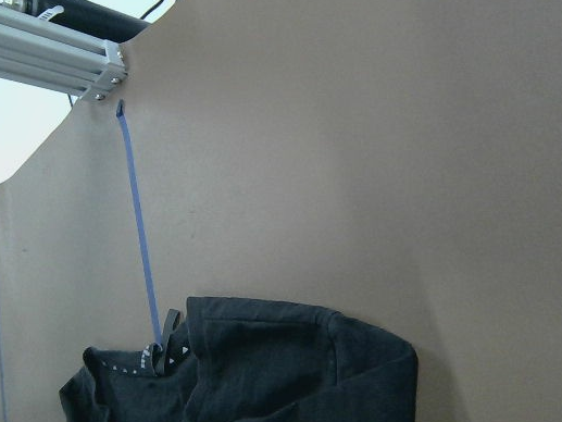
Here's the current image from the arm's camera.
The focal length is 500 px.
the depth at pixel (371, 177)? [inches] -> The depth is 12.3 in.
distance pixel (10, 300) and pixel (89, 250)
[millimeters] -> Around 234 mm, point to point.
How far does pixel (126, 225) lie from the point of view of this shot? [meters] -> Looks like 0.505 m.
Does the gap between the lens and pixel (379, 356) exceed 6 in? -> Yep
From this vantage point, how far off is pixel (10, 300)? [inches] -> Somewhere near 27.6 in.
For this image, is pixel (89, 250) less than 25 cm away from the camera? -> Nope
